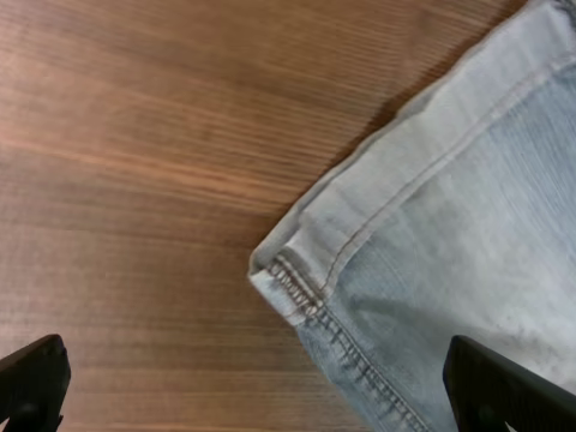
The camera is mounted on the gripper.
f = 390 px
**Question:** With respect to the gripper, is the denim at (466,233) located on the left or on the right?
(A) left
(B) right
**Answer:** B

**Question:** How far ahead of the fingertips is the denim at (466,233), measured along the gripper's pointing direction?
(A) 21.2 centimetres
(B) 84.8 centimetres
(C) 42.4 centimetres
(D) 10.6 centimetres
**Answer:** D

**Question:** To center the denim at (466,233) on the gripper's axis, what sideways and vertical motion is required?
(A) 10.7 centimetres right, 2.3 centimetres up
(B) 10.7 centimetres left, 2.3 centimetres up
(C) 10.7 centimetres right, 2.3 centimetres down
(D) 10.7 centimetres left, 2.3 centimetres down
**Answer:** C

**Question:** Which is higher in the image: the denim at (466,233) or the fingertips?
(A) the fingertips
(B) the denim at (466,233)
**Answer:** B

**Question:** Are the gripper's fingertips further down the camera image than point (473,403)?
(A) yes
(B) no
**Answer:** B

